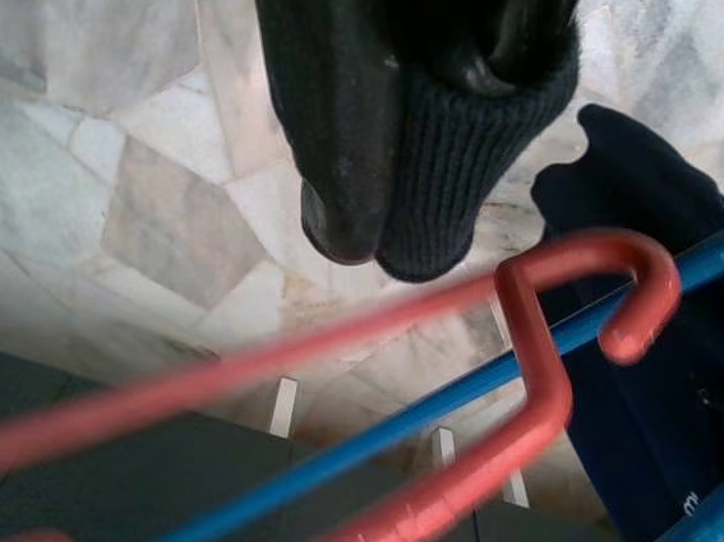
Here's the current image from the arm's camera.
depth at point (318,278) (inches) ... 37
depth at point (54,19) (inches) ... 28
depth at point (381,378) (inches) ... 43
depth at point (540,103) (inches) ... 3
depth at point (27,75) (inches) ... 29
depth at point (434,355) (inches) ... 41
